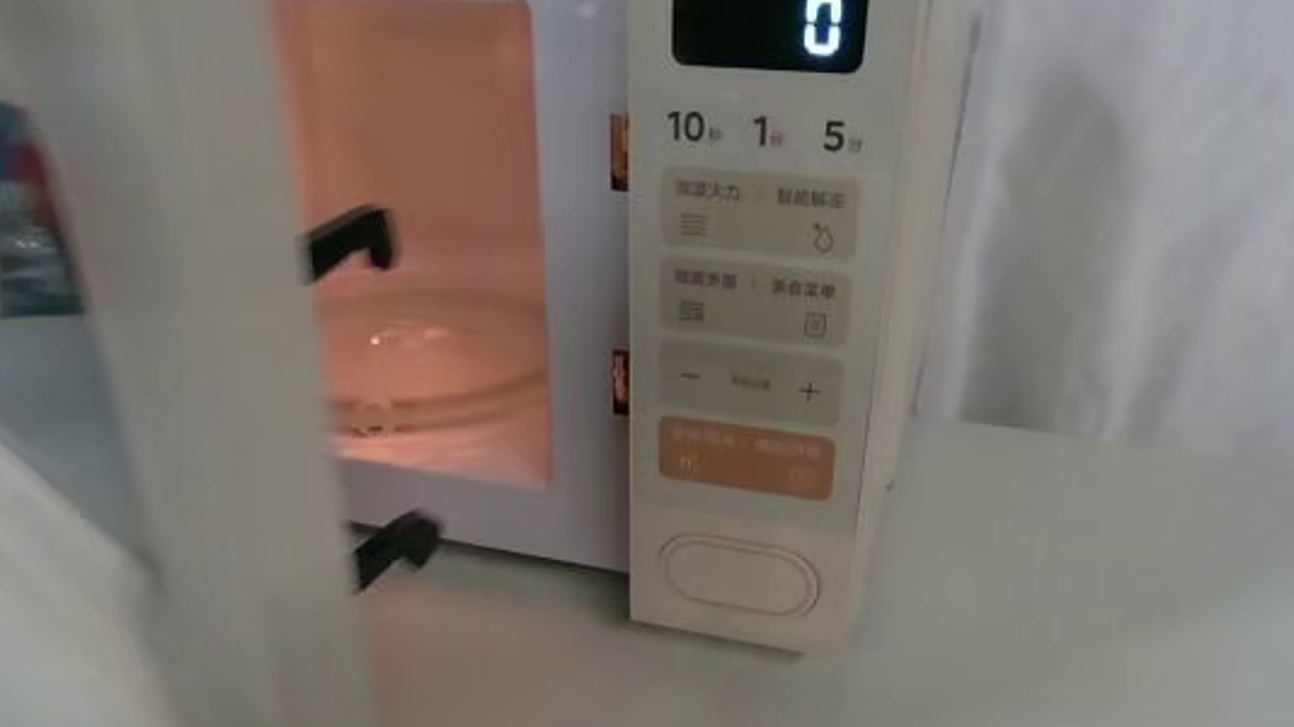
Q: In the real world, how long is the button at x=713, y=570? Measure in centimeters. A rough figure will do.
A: 6 cm.
